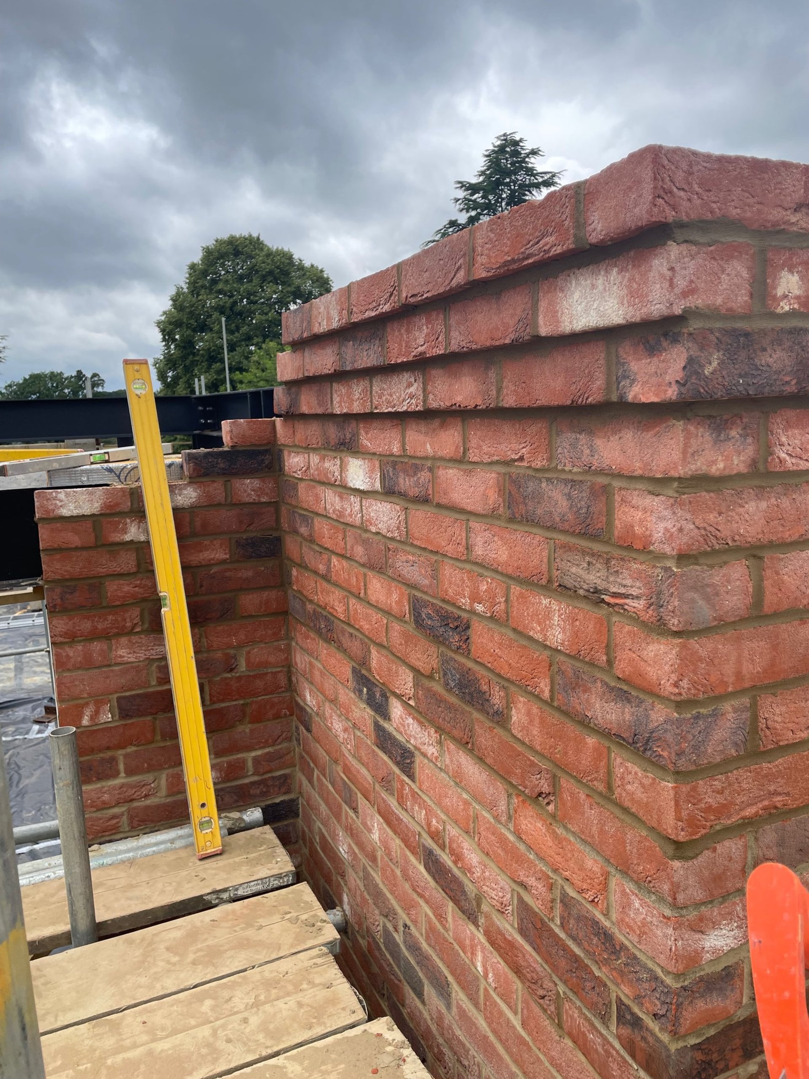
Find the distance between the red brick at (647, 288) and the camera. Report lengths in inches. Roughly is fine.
It's roughly 45 inches from the lens.

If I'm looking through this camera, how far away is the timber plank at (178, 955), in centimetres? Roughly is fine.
Roughly 184 centimetres from the viewpoint.

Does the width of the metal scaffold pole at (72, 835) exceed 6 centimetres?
No.

